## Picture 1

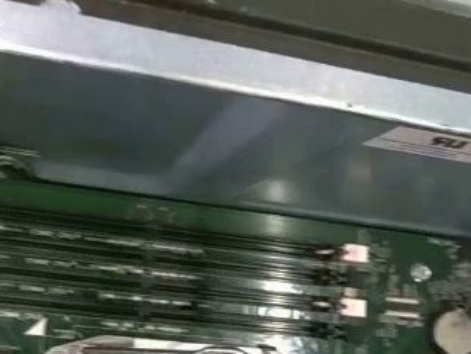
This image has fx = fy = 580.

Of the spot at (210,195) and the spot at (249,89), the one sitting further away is the spot at (210,195).
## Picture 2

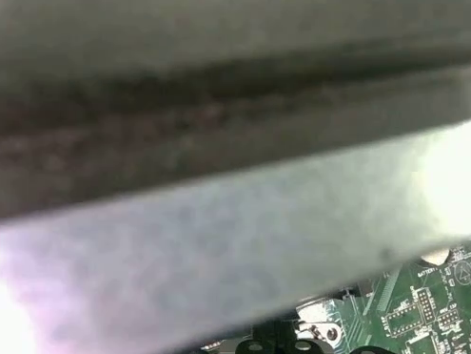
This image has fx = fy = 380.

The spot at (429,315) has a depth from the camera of 0.19 m.
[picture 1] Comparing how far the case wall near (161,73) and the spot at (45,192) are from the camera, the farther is the spot at (45,192).
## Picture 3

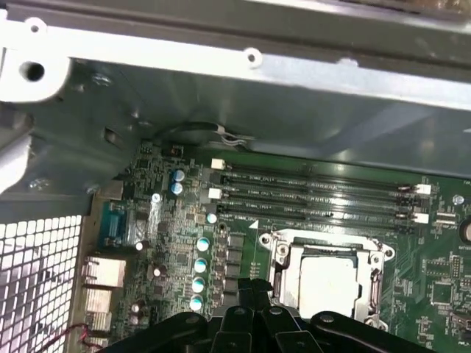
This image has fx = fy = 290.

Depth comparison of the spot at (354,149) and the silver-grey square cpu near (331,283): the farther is the silver-grey square cpu near (331,283).
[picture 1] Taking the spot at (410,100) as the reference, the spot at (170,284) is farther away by 0.13 m.
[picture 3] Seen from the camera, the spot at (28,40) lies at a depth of 0.07 m.
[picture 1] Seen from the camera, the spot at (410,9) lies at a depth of 0.09 m.
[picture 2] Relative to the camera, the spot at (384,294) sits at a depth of 0.18 m.
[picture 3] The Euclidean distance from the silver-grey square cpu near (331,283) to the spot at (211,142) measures 0.13 m.
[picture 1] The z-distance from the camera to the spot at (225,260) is 0.23 m.
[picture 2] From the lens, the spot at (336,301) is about 0.17 m away.
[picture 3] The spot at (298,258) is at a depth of 0.21 m.
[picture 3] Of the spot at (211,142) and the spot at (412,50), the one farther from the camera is the spot at (211,142).
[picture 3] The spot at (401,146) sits 0.16 m from the camera.
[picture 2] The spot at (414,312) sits 0.18 m from the camera.
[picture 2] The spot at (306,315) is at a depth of 0.17 m.
